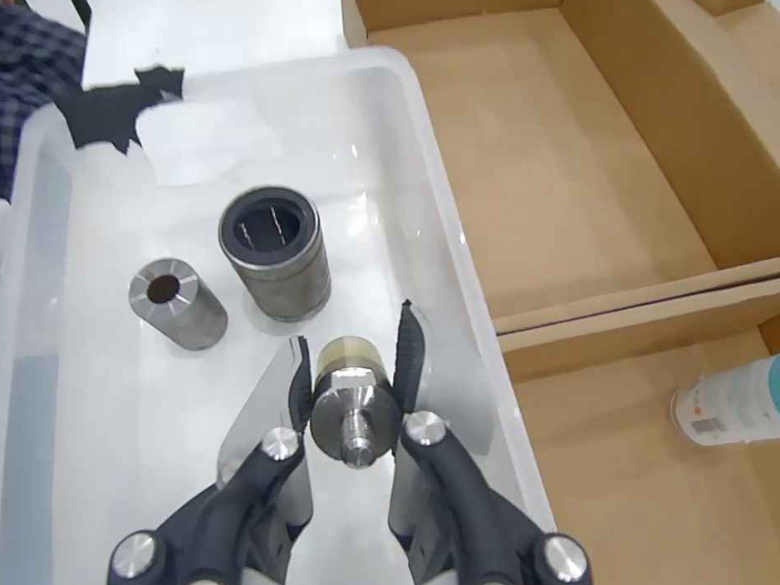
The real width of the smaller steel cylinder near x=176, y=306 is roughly 1.4 in.
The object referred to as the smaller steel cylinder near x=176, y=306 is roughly 2.3 in long.
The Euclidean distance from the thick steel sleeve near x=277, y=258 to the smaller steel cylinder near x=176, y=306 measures 2.4 in.
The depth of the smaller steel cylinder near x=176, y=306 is 8.1 in.
